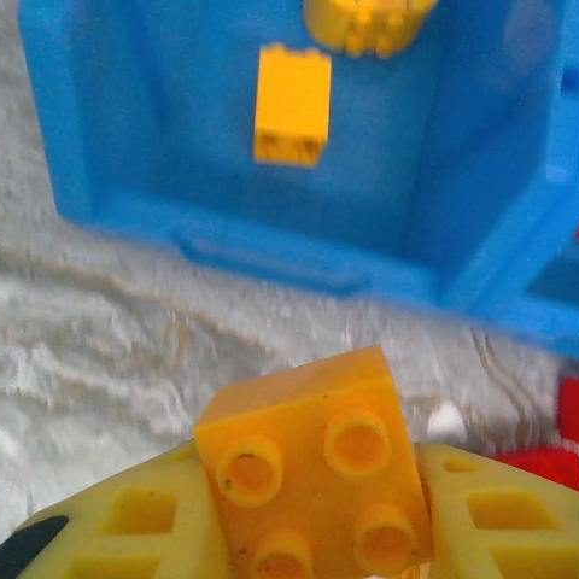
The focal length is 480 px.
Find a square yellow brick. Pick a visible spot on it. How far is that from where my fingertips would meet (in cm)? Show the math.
Where the fingertips would meet: pixel (327, 468), depth ≈ 9.3 cm
Square yellow brick: pixel (294, 79), depth ≈ 20.4 cm
Ahead = object depth - fingertip depth = 20.4 - 9.3 = 11.1 cm
Right of the fingertips ≈ -1.2 cm
Down from the fingertips ≈ -12.6 cm
Straight-line distance = sqrt(ahead^2 + right^2 + down^2) = sqrt(11.1^2 + (-1.2)^2 + (-12.6)^2) = 16.8 cm
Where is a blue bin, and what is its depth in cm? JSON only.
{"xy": [472, 141], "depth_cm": 19.1}
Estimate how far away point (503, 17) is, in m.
0.19
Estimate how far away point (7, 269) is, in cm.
20.8
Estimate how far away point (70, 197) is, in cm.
14.7
